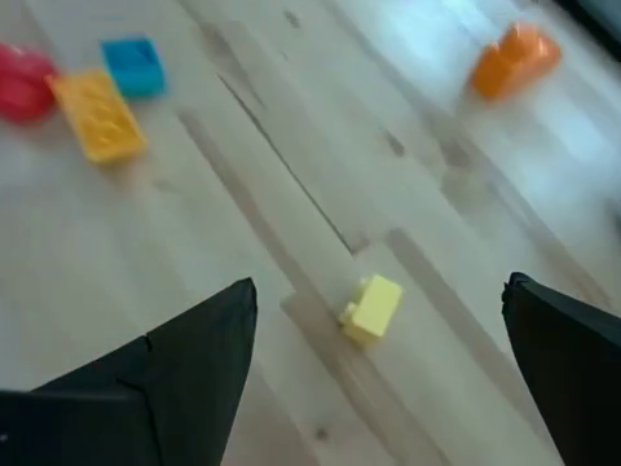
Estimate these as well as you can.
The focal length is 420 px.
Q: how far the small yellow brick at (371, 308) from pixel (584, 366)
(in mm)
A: I'd say 167 millimeters.
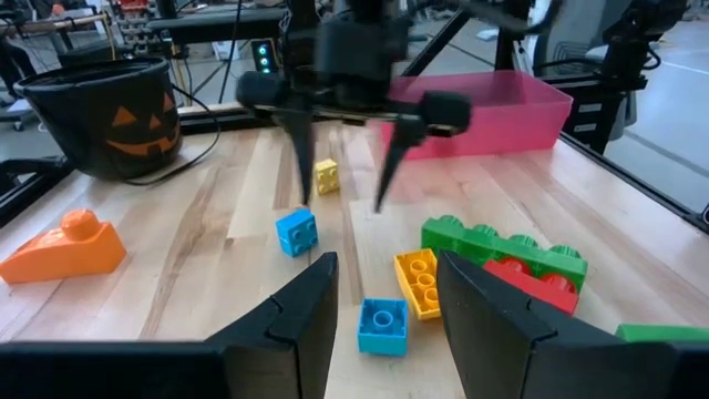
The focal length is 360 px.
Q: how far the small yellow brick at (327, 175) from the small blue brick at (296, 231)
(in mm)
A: I'd say 114 millimeters.
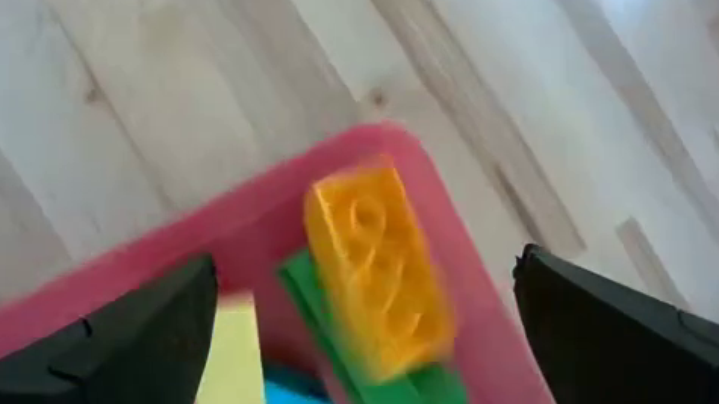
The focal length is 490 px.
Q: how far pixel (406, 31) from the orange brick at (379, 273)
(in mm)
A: I'd say 122 millimeters.
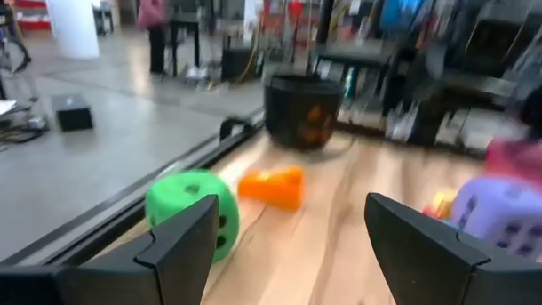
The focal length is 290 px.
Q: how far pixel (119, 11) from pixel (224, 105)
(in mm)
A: I'd say 3748 millimeters.
